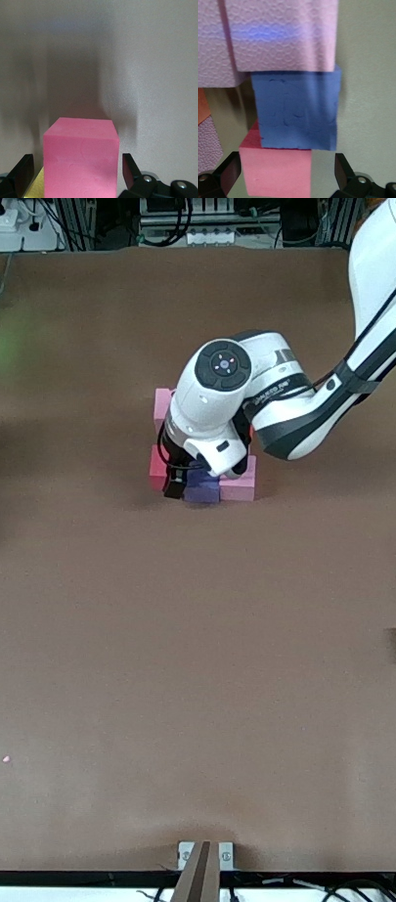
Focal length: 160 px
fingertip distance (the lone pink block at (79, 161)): 0.04 m
